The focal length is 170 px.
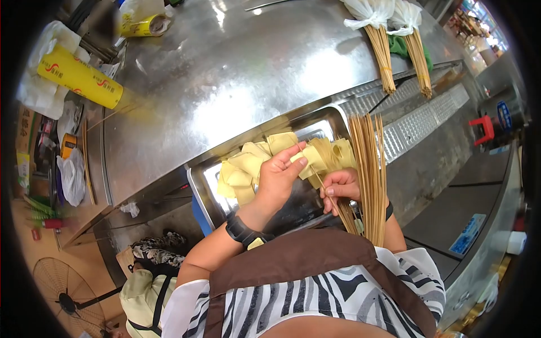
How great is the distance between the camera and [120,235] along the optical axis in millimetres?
1215

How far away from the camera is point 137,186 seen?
32.9 centimetres

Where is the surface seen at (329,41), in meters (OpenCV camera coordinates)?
(0.136, -0.290, 0.318)

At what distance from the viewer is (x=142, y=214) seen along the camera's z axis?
1.032 m

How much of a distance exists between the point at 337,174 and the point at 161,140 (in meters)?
0.378

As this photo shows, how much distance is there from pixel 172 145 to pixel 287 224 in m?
0.332

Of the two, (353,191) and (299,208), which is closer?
(353,191)

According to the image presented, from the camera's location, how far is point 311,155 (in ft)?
0.991

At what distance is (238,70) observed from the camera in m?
0.328

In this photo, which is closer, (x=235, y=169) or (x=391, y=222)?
(x=391, y=222)

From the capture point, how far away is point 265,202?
27.9cm

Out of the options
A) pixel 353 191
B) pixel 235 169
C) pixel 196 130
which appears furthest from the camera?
pixel 235 169

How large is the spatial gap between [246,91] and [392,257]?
38.2 centimetres

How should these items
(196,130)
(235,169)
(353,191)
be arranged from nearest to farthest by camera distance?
(353,191)
(196,130)
(235,169)

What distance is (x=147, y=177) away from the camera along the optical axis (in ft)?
1.075

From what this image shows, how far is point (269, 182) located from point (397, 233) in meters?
0.308

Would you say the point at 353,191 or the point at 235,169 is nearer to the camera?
the point at 353,191

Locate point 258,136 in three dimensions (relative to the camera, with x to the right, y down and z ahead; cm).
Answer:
(-3.3, -6.3, 40.3)

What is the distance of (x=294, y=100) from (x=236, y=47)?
0.208 m

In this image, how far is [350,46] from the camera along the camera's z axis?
12.36 inches

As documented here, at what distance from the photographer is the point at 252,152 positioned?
0.379 meters

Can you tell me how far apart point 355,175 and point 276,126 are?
0.209m

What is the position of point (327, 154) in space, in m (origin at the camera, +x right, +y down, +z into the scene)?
(0.118, -0.019, 0.355)
